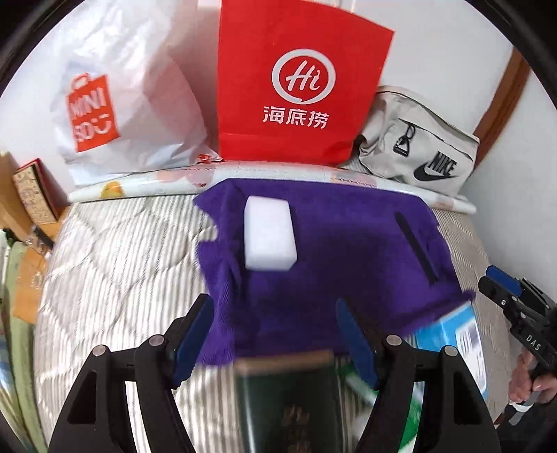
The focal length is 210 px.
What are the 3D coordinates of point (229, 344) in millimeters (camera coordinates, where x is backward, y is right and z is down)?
(-156, -37, 84)

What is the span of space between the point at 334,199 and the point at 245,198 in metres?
0.126

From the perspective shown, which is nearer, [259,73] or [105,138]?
[105,138]

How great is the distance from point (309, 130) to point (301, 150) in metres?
0.039

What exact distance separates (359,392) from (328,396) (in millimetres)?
83

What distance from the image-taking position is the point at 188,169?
0.263 m

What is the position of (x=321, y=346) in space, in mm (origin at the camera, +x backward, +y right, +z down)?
(-197, 48, 108)

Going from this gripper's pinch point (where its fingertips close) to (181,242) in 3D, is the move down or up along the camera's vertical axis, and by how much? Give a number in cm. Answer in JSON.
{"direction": "up", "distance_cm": 3.4}

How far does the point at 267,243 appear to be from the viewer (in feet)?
0.718

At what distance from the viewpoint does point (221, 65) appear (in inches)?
7.71

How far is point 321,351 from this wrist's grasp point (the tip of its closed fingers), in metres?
0.065

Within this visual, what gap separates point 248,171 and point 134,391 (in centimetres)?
30.0

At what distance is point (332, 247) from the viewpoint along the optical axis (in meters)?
0.269

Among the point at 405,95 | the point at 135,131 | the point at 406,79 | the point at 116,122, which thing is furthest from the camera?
the point at 406,79

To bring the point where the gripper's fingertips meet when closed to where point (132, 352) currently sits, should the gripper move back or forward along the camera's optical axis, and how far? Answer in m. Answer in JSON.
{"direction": "back", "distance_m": 0.065}

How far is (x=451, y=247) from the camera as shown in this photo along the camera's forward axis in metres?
0.322

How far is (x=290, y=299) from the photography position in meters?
0.224

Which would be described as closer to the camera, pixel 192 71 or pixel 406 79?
pixel 192 71

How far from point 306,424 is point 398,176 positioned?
1.300ft

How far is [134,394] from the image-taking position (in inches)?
5.59

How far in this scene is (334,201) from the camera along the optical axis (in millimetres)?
294

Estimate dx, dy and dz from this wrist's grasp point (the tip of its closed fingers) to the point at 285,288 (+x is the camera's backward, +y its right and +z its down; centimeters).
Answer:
(-10.0, 1.2, 1.7)

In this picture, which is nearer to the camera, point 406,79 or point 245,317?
point 245,317

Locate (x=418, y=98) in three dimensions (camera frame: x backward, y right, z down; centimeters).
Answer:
(-24.7, 24.9, -24.9)

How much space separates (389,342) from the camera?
68mm

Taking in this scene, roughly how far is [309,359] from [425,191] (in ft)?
1.263

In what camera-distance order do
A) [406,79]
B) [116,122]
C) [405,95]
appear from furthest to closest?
[406,79]
[405,95]
[116,122]
